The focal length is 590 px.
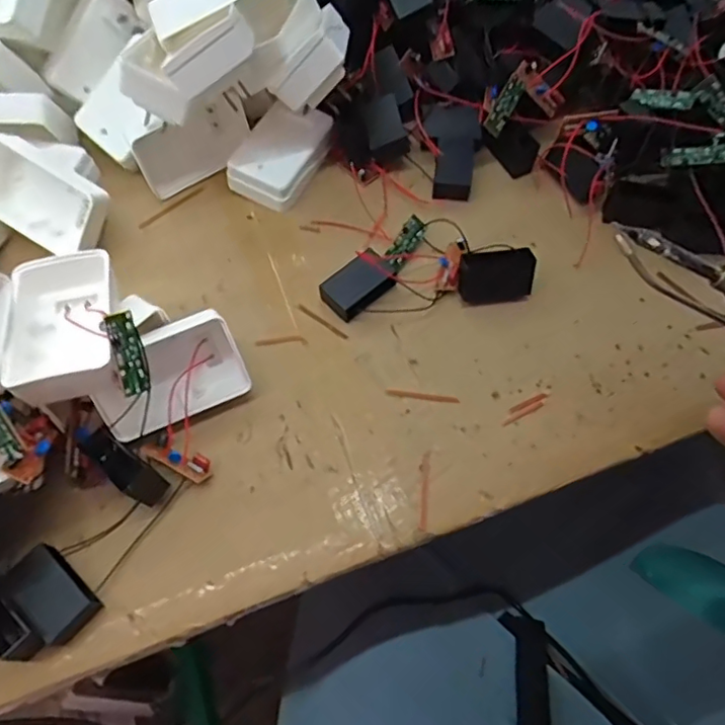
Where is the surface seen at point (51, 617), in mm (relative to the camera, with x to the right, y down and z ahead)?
(-169, 138, 321)

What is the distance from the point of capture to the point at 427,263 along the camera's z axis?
0.431 m

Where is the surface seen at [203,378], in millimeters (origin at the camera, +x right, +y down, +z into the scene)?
(-105, 10, 391)

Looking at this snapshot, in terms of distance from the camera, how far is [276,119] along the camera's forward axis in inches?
18.28

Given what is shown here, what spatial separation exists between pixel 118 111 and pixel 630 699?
0.605m

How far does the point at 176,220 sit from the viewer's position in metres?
0.460

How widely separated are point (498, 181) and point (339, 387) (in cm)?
22.4

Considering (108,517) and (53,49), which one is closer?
(108,517)

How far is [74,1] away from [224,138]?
14.5 cm

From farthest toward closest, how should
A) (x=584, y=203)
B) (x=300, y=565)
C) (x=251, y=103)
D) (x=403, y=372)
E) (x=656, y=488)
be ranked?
(x=656, y=488)
(x=251, y=103)
(x=584, y=203)
(x=403, y=372)
(x=300, y=565)

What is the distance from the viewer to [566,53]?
45.6 cm

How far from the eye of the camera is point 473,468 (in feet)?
1.209

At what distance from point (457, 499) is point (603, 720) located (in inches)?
9.53

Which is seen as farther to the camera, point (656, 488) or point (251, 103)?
point (656, 488)

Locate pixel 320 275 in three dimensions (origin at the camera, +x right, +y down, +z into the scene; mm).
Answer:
(-31, -64, 435)

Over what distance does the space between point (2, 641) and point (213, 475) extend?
135mm

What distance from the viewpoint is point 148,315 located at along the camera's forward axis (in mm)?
367

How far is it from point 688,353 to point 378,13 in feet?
1.142

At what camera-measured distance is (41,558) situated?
335 millimetres

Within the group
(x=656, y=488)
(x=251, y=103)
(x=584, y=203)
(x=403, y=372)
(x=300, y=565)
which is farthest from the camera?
(x=656, y=488)

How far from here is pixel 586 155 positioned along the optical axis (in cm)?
42.5

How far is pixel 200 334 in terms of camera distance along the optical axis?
38.9cm

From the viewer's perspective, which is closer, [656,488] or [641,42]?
[641,42]
